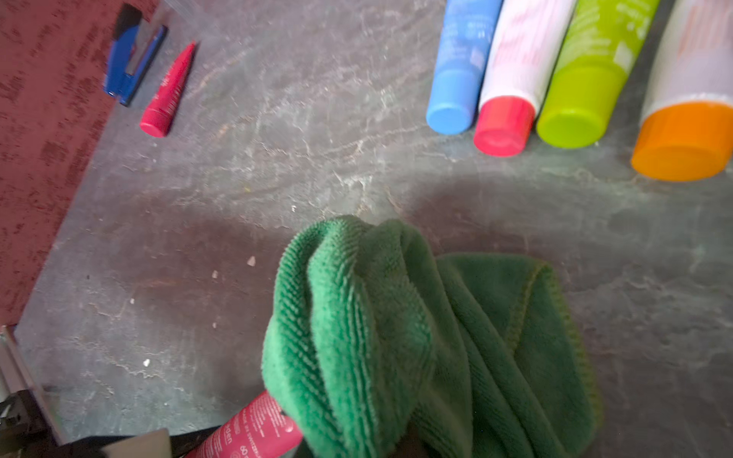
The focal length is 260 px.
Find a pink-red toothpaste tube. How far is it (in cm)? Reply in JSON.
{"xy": [159, 113], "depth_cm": 35.0}
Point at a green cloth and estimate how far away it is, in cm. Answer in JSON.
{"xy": [352, 355], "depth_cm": 5.7}
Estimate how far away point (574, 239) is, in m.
0.132
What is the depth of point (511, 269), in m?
0.129
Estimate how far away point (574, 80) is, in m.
0.125
